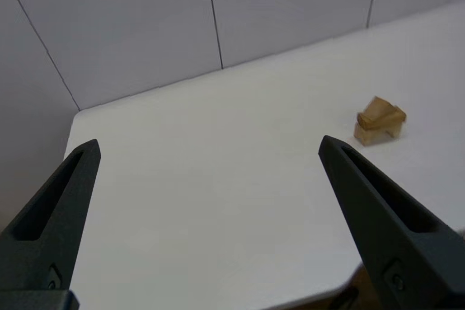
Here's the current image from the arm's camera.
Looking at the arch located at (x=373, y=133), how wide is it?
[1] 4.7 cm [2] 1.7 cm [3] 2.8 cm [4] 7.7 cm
4
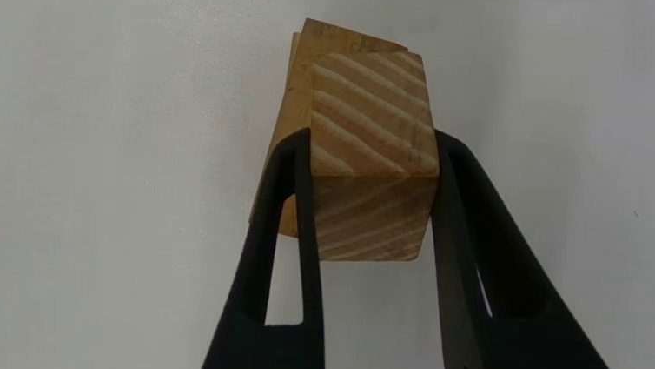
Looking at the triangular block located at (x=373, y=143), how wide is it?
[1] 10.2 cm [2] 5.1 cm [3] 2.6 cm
3
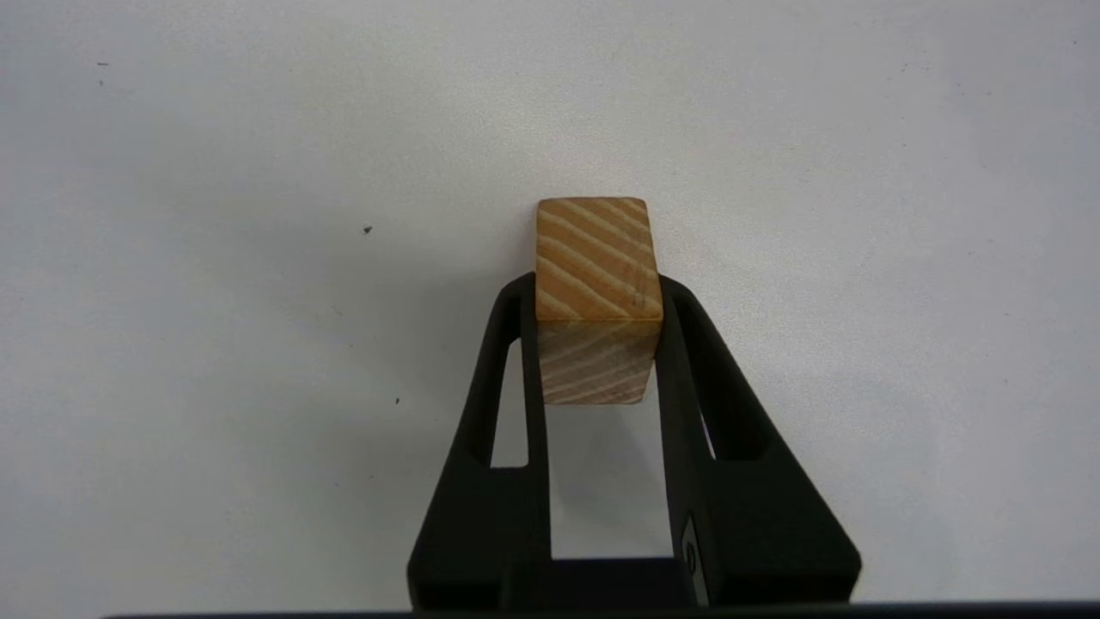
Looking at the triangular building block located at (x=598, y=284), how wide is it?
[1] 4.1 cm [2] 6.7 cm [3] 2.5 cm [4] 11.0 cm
3
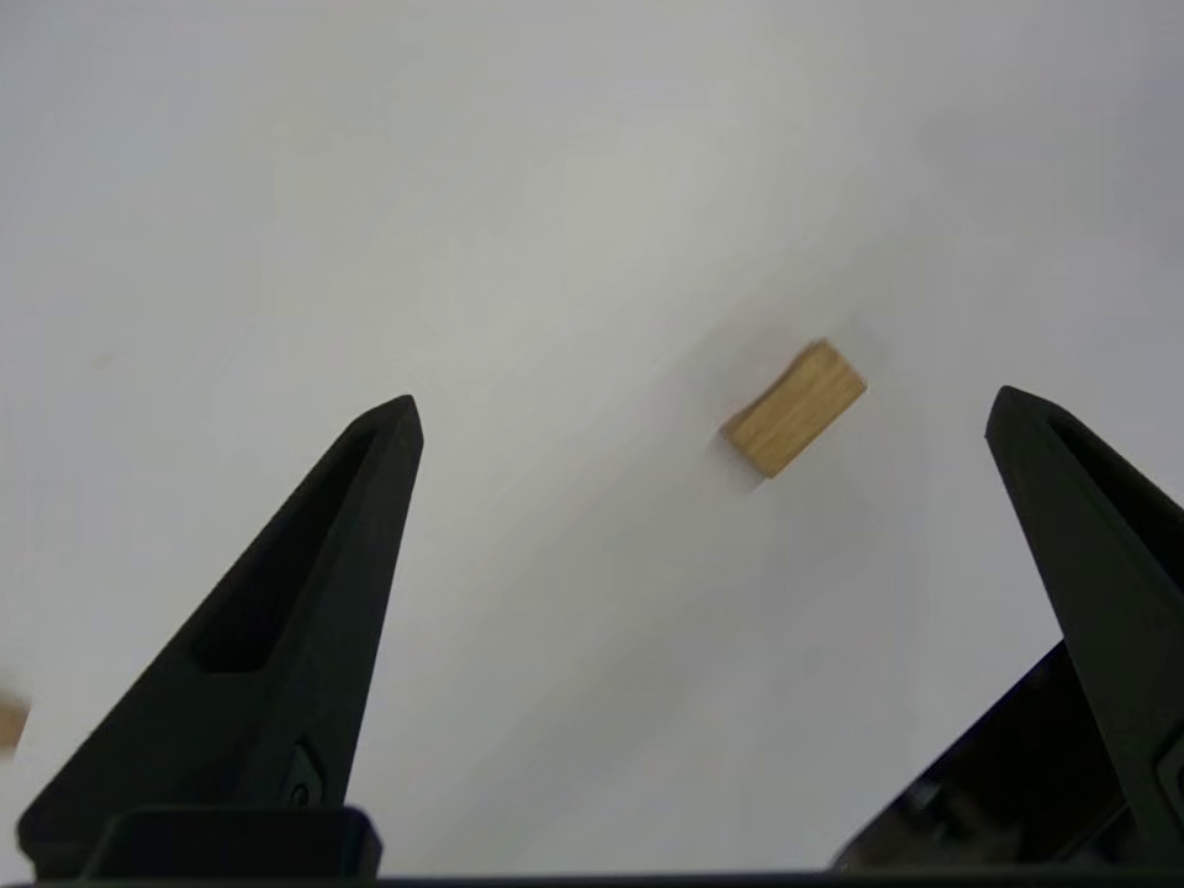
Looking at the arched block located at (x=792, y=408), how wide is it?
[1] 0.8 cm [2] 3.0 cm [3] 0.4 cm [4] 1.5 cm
2
